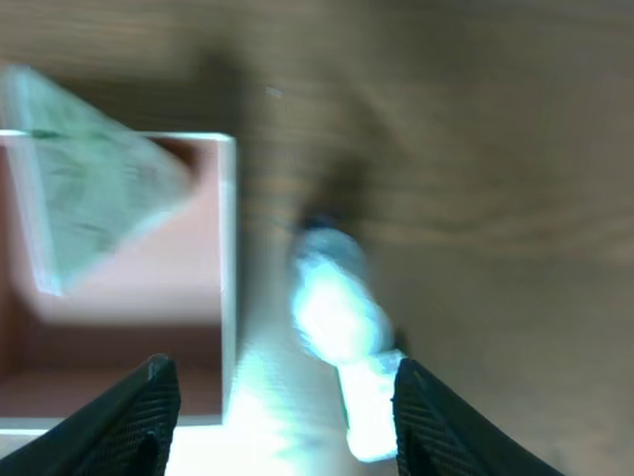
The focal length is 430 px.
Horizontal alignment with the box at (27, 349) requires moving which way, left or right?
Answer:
Left.
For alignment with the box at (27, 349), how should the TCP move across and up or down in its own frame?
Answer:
21.7 cm left, 16.7 cm down.
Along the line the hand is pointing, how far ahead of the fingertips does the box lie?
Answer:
21.6 cm.
